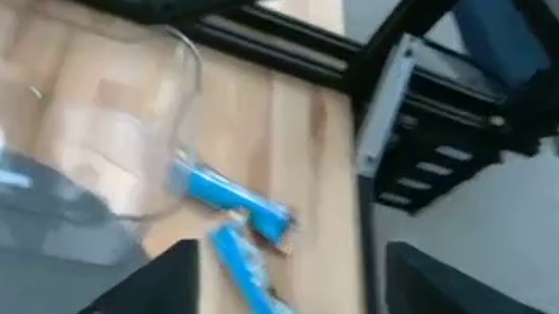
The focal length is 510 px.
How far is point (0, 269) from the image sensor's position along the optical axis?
346 millimetres

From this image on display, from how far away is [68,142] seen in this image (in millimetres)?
425

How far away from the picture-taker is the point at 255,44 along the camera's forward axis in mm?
575

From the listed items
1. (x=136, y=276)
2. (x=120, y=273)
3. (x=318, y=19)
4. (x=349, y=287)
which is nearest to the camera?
(x=136, y=276)

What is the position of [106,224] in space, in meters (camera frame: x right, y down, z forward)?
(-0.140, 0.055, 0.402)

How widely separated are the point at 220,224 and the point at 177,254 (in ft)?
1.150

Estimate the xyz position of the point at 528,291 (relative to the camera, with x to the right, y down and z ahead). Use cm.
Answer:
(74.1, 40.3, 155.9)

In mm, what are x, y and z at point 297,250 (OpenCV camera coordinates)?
(16, 87, 474)

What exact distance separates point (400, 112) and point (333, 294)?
0.882 feet

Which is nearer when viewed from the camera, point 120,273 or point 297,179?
point 120,273

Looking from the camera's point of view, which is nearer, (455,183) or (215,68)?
(215,68)

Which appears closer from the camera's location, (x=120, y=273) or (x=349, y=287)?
(x=120, y=273)

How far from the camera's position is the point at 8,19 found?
464 mm

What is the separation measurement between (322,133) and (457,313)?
0.502 meters

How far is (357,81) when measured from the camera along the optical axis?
23.79 inches

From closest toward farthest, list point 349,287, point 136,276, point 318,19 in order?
point 136,276
point 349,287
point 318,19

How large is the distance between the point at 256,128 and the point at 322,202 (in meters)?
0.103

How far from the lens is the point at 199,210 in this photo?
449mm

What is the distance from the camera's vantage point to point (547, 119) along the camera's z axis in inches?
25.34

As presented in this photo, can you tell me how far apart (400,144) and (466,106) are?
0.096 metres

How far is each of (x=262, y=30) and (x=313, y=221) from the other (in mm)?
239

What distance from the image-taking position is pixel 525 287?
156.1 centimetres

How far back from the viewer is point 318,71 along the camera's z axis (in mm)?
600
